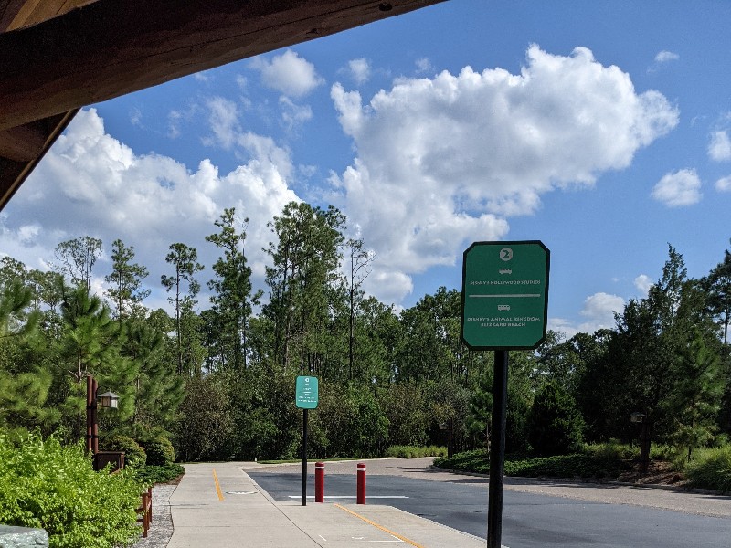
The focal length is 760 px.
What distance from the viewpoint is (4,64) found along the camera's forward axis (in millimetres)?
2385

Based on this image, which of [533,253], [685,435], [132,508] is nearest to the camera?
[533,253]

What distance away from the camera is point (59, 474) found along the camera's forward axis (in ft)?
22.7

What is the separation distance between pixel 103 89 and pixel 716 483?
70.4 feet

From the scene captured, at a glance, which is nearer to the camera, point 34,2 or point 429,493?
point 34,2

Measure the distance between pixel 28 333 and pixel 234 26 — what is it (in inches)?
826

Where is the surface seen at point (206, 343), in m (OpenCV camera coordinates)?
(-11.94, 5.27, 57.19)

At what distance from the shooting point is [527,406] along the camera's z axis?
1296 inches

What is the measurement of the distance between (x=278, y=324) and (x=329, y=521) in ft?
116

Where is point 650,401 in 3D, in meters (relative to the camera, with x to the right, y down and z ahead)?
(9.70, 4.35, 25.88)

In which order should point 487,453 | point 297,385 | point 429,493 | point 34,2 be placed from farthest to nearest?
point 487,453
point 429,493
point 297,385
point 34,2

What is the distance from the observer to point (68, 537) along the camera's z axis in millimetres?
6480

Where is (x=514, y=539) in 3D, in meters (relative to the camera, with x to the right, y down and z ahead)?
(2.15, 3.82, 10.91)

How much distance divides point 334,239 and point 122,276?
12974mm

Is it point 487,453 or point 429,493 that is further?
point 487,453

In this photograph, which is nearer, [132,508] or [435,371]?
[132,508]

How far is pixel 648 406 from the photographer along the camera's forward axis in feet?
84.6

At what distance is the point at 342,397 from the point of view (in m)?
42.1

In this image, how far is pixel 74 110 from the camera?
2.82 meters

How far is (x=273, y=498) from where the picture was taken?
1692cm

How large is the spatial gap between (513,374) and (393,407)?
8082mm

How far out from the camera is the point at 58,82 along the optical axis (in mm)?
2365

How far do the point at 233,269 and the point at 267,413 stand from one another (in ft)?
37.2
